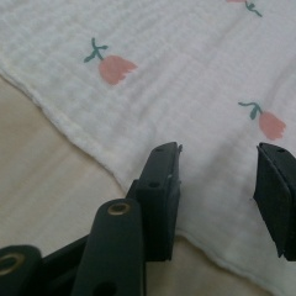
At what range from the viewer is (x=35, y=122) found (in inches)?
4.91

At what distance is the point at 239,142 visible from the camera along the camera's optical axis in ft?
0.353

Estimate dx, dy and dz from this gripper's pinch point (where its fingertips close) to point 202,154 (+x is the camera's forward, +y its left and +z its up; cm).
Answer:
(-0.9, 0.7, 0.5)

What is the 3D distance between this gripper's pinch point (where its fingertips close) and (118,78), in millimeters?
61

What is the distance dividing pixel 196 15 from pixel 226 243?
5.25 inches

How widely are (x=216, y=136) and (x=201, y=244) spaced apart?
0.044m

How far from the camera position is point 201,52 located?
0.140 m

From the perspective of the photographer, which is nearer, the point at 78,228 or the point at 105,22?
the point at 78,228

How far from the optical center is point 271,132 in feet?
0.375

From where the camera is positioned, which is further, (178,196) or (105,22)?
(105,22)

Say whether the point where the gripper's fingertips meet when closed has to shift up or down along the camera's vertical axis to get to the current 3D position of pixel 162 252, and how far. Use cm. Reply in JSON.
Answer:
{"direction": "down", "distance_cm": 2.1}

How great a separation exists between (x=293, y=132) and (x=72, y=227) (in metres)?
0.103

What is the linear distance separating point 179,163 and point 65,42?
91mm

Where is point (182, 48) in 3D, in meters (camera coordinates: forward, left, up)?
(0.140, -0.018, 0.052)

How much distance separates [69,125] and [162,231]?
0.072 meters

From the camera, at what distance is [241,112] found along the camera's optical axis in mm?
118

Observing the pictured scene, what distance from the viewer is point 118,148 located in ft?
0.369

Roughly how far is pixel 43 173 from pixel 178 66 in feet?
0.254

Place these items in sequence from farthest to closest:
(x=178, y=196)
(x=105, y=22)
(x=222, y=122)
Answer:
1. (x=105, y=22)
2. (x=222, y=122)
3. (x=178, y=196)

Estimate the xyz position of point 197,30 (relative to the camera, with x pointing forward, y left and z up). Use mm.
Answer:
(151, -29, 68)

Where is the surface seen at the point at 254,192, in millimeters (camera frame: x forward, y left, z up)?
(94, -39, -17)

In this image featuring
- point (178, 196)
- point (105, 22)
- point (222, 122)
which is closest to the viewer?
point (178, 196)

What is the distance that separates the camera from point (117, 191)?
106mm

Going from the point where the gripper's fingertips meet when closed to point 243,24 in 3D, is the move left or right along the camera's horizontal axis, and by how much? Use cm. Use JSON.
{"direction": "right", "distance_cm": 3.1}

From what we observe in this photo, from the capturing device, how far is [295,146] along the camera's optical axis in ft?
0.366

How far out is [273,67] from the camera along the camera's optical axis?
5.58 inches

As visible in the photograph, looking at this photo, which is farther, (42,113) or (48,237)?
(42,113)
